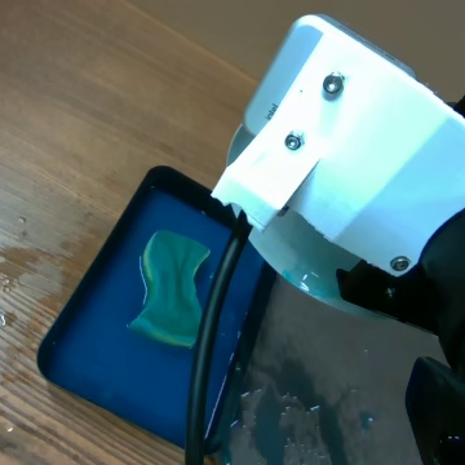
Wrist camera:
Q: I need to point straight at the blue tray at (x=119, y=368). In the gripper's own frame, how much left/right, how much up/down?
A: It's 0.077 meters to the left and 0.223 meters down.
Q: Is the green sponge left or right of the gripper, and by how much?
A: Probably 0.030 meters to the left.
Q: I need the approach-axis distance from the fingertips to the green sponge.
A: 0.267 meters along the approach axis.
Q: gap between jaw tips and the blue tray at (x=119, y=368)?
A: Around 0.333 meters, I'd say.
